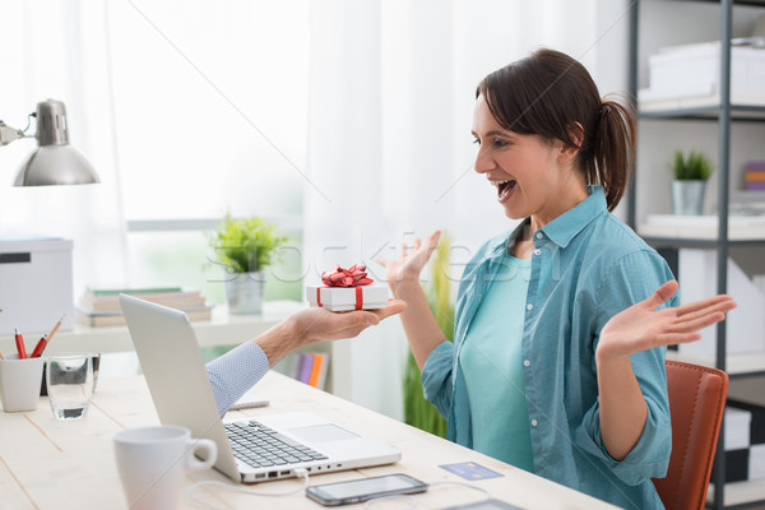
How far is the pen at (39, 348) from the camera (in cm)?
162.6
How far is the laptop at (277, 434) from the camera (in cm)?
116.8
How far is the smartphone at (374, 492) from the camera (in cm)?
106.0
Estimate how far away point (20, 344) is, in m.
1.615
